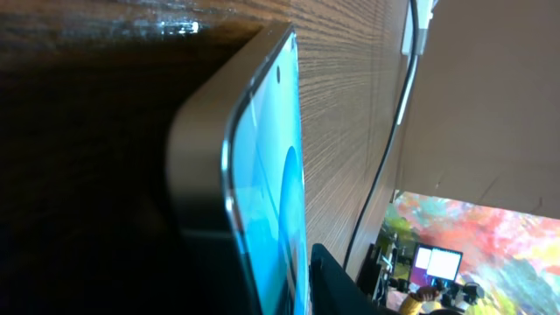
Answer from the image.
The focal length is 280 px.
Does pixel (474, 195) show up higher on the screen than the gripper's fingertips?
yes
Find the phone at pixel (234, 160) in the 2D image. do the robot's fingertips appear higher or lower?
lower
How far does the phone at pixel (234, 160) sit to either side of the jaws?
left: 0.7 cm
